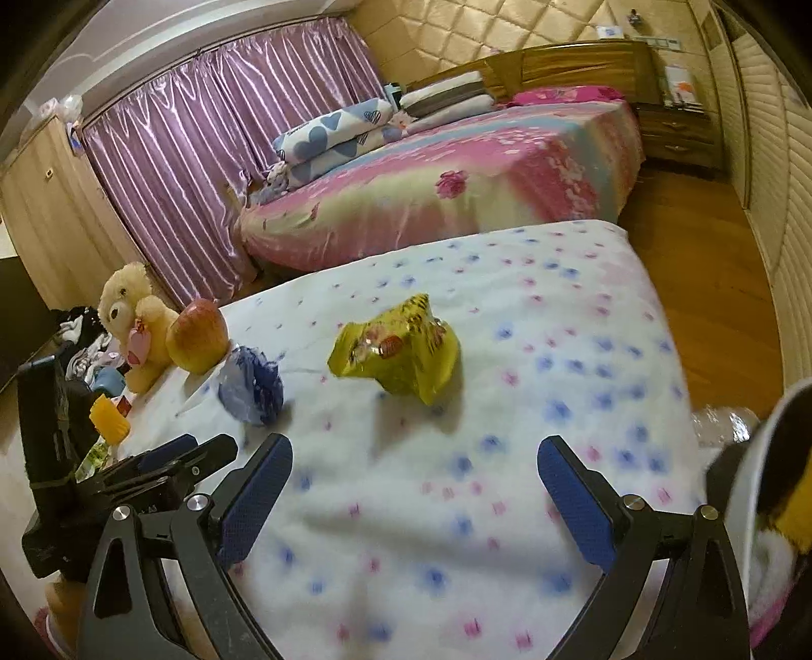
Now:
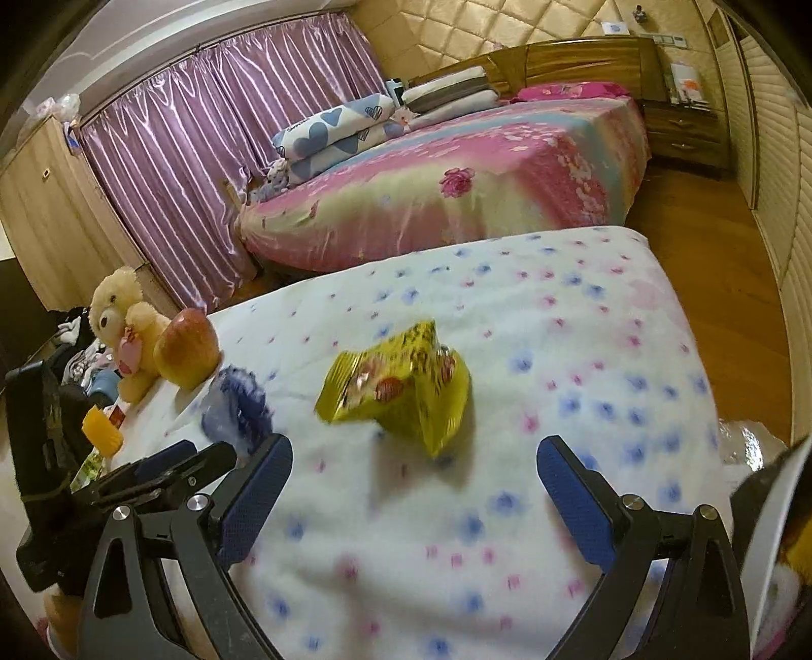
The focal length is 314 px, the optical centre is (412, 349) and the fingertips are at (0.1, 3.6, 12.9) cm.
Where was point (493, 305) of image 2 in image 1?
[480, 287]
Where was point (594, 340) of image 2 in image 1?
[567, 311]
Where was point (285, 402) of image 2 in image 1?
[294, 376]
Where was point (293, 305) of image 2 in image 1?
[299, 296]
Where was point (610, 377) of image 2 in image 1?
[580, 340]
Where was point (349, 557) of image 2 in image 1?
[352, 498]
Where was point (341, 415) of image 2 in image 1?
[349, 371]
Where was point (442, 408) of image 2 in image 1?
[434, 367]
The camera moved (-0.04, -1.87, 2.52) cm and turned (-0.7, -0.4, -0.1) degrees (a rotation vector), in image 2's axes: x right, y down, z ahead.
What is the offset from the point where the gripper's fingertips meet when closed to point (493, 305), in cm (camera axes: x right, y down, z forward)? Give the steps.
Same point in image 1: (480, 287)
Lens distortion: small
Corrected for the turn = (480, 287) rotated by (0.7, 0.4, 0.1) degrees = (483, 283)
Parallax in y = 283 - 305 = -22 px
Pixels from centre = 283 - 349 = -66 px
Depth = (focal length * move down - pixels from centre * move ahead) / parallax = (314 * (-1.87) - (-66) * 2.52) / (-22) = (-587.18 - (-166.32)) / (-22) = -420.86 / (-22) = 19.1 cm
Right of the camera: about 5.1 cm
Down from the camera: about -2.7 cm
From the fingertips = (right, down, depth) - fingertips = (5.1, -2.7, 19.1) - (0.1, 3.6, 12.9) = (5.0, -6.3, 6.2) cm
Is that point where the fingertips would close? no
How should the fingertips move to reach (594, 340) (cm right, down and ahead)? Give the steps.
Same point in image 1: (567, 311)
Lens distortion: too large to triangulate
Depth: about 13.7 cm
Right of the camera: about 9.1 cm
Down from the camera: about -0.4 cm
From the fingertips = (right, down, depth) - fingertips = (9.1, -0.4, 13.7) - (0.1, 3.6, 12.9) = (9.0, -4.0, 0.8) cm
Is that point where the fingertips would close? no
